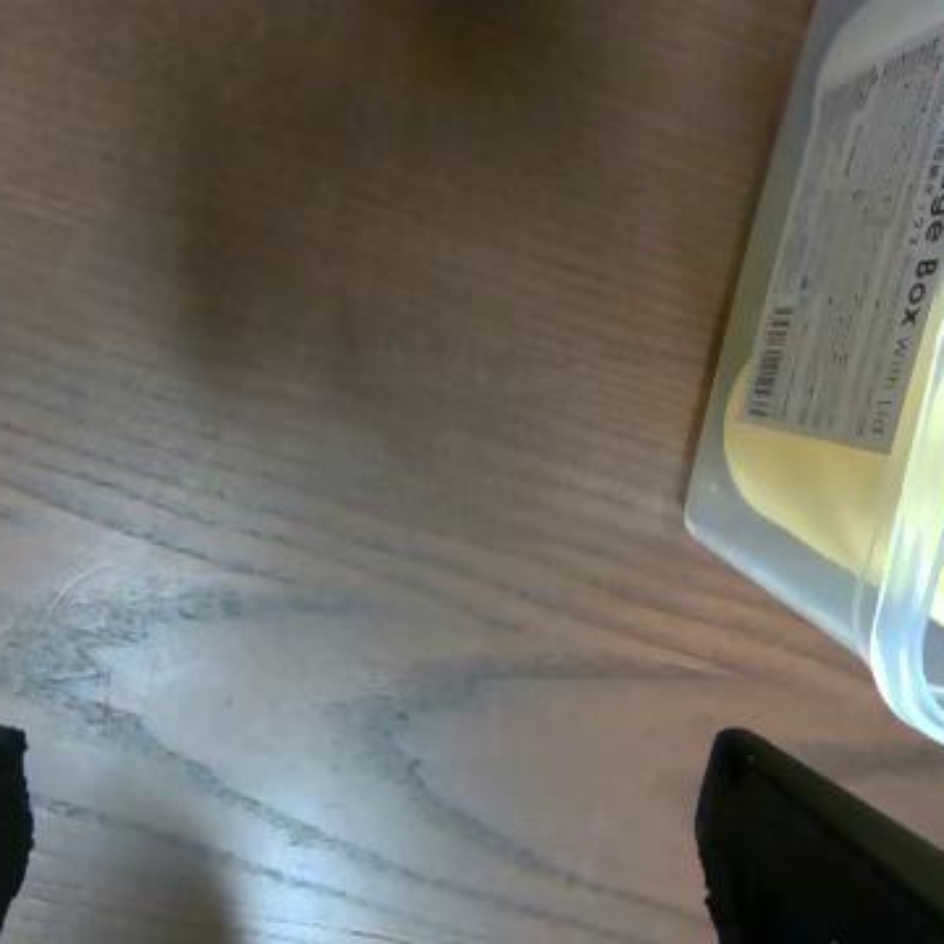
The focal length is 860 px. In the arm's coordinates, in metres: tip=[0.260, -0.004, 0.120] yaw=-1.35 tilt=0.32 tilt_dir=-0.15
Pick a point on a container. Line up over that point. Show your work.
Container: at (937, 481)
Spot straight below the gripper: (304, 530)
Gap right in the image ≈ 0.098 m
Gap up in the image ≈ 0.027 m
Image right, in the arm's axes = (cos(yaw), sin(yaw)) = (cos(-1.35), sin(-1.35)) = (0.219, -0.976)
Image up, in the arm's axes = (-sin(yaw), cos(yaw)) = (0.976, 0.219)
Move = gap right · image right + gap up · image up = 0.098 · (0.219, -0.976) + 0.027 · (0.976, 0.219) = (0.048, -0.090) m
New position = tip + move = (0.260, -0.004) + (0.048, -0.090) = (0.308, -0.094) m
Distance to move = √(0.048² + (-0.090)²) = 0.102 m
Lined up to begin with (within 0.02 m)? 0.102 ≥ 0.02, so no
